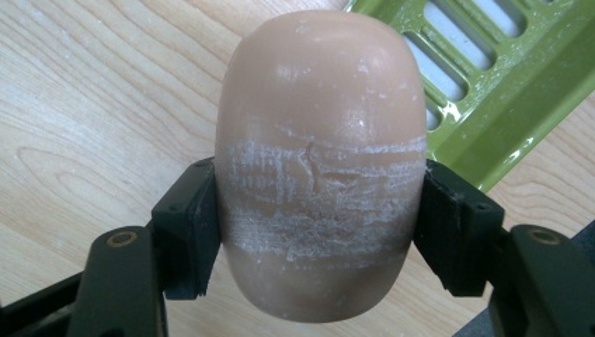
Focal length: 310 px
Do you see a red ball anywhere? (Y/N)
N.
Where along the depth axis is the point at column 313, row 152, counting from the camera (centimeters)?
6.8 centimetres.
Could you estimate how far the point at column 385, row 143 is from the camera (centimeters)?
7.0 centimetres.
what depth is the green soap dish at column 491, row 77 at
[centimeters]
14.1 centimetres.
